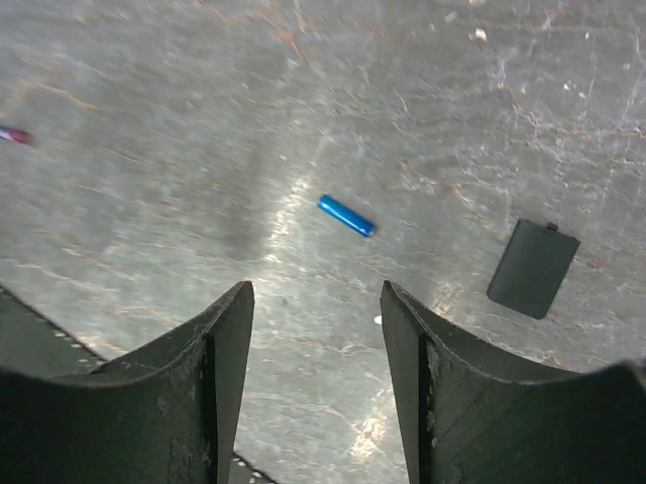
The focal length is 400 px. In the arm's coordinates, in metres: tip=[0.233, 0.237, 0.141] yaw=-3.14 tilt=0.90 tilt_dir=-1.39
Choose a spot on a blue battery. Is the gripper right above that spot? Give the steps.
Blue battery: at (335, 209)
Where the gripper would land: (357, 267)
Gap right in the picture ≈ -0.014 m
Gap up in the picture ≈ 0.040 m
Picture right, in the arm's axes = (cos(yaw), sin(yaw)) = (cos(-3.14), sin(-3.14)) = (-1.000, -0.002)
Picture up, in the arm's axes = (-sin(yaw), cos(yaw)) = (0.002, -1.000)
Move = gap right × picture right + gap up × picture up = -0.014 × (-1.000, -0.002) + 0.040 × (0.002, -1.000) = (0.014, -0.040) m
Goal = tip + move = (0.233, 0.237) + (0.014, -0.040) = (0.247, 0.197) m
Distance to move = √(0.014² + (-0.040)²) = 0.042 m
Lined up (within 0.02 m)? 0.042 ≥ 0.02, so no
